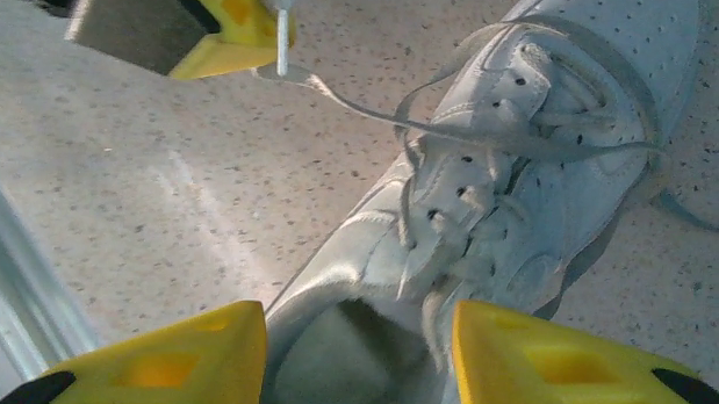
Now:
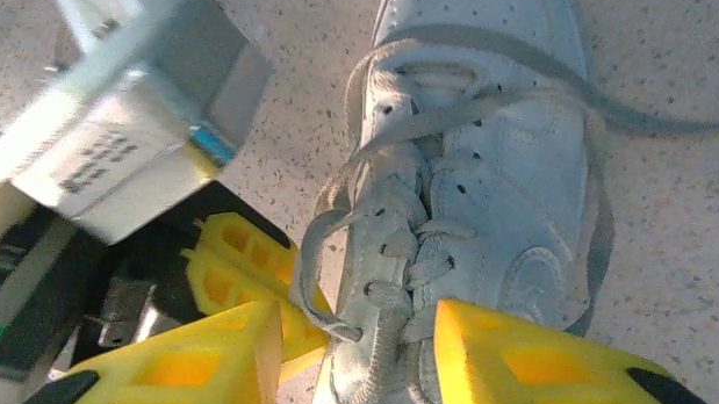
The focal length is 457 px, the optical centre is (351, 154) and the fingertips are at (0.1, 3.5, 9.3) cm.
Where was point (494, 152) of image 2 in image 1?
[573, 171]
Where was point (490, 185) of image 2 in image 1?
[554, 192]
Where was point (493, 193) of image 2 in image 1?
[552, 199]
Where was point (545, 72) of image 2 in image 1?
[645, 134]
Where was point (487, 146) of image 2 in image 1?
[572, 163]
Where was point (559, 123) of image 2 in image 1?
[621, 176]
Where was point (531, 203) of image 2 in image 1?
[565, 222]
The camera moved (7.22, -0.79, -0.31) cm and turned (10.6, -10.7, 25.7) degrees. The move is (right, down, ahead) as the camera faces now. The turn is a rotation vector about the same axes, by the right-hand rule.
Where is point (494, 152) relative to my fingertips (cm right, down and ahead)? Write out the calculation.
Same point in image 1: (573, 171)
Lens distortion: small
With the camera's turn undone = (573, 171) rotated by (-10.6, 10.7, -25.7) degrees = (692, 130)
Disparity in x = 692 - 494 = 198 px
Pixels from centre = 692 - 351 = 341 px
Depth = (focal length * move right - pixels from centre * move ahead) / disparity = (457 * 7.22 - 341 * (-0.31)) / 198 = (3299.54 - (-105.71)) / 198 = 3405.25 / 198 = 17.2 cm
Right of the camera = (x - centre x) * depth / focal length = (494 - 351) * 17.2 / 457 = 5.4 cm
Down from the camera = (y - centre y) * depth / focal length = (152 - 154) * 17.2 / 457 = -0.1 cm
From the fingertips = (right, down, depth) - fingertips = (5.4, -0.1, 17.2) - (0.1, 3.5, 9.3) = (5.3, -3.6, 7.9) cm
Is that point where the fingertips would close? no
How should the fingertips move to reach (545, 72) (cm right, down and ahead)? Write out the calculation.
Same point in image 1: (645, 134)
Lens distortion: small
With the camera's turn undone = (645, 134) rotated by (-10.6, 10.7, -25.7) degrees = (748, 56)
Disparity in x = 748 - 545 = 203 px
Pixels from centre = 748 - 351 = 397 px
Depth = (focal length * move right - pixels from centre * move ahead) / disparity = (457 * 7.22 - 397 * (-0.31)) / 203 = (3299.54 - (-123.07)) / 203 = 3422.61 / 203 = 16.9 cm
Right of the camera = (x - centre x) * depth / focal length = (545 - 351) * 16.9 / 457 = 7.2 cm
Down from the camera = (y - centre y) * depth / focal length = (72 - 154) * 16.9 / 457 = -3.0 cm
From the fingertips = (right, down, depth) - fingertips = (7.2, -3.0, 16.9) - (0.1, 3.5, 9.3) = (7.1, -6.5, 7.6) cm
Is that point where the fingertips would close? no
